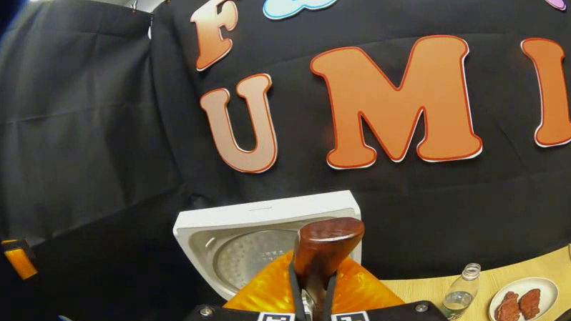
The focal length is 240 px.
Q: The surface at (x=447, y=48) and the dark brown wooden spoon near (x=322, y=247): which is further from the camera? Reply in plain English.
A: Of the surface at (x=447, y=48) and the dark brown wooden spoon near (x=322, y=247), the more distant from the viewpoint is the surface at (x=447, y=48).
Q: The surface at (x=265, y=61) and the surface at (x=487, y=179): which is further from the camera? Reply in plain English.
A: Of the surface at (x=265, y=61) and the surface at (x=487, y=179), the more distant from the viewpoint is the surface at (x=265, y=61).
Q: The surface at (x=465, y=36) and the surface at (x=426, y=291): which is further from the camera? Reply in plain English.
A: Of the surface at (x=465, y=36) and the surface at (x=426, y=291), the more distant from the viewpoint is the surface at (x=426, y=291).
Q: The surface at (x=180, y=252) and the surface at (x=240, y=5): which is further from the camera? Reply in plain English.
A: Of the surface at (x=180, y=252) and the surface at (x=240, y=5), the more distant from the viewpoint is the surface at (x=180, y=252).
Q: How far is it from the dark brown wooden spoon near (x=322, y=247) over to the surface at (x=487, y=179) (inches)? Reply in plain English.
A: In the real scene, the dark brown wooden spoon near (x=322, y=247) and the surface at (x=487, y=179) are separated by 19.4 inches, point to point.
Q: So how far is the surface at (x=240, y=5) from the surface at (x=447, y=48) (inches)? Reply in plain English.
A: The estimated distance from the surface at (x=447, y=48) to the surface at (x=240, y=5) is 22.4 inches.
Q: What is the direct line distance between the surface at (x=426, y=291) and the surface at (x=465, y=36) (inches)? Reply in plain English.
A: In the real scene, the surface at (x=426, y=291) and the surface at (x=465, y=36) are separated by 27.2 inches, point to point.
